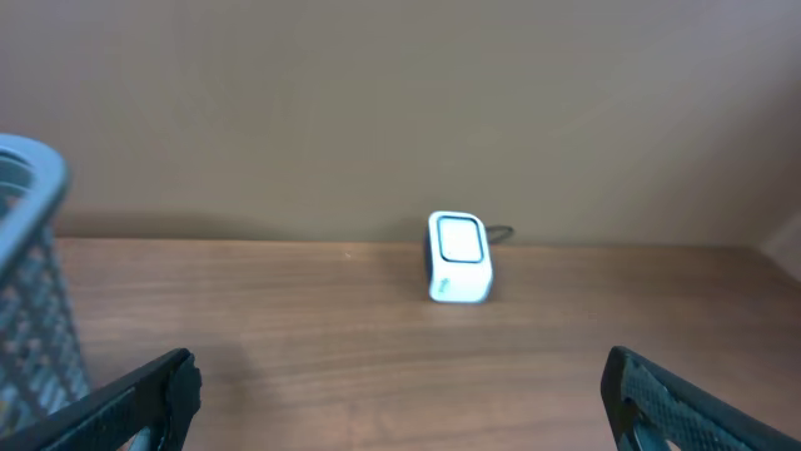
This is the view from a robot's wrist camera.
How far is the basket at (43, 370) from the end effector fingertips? approx. 0.325 meters
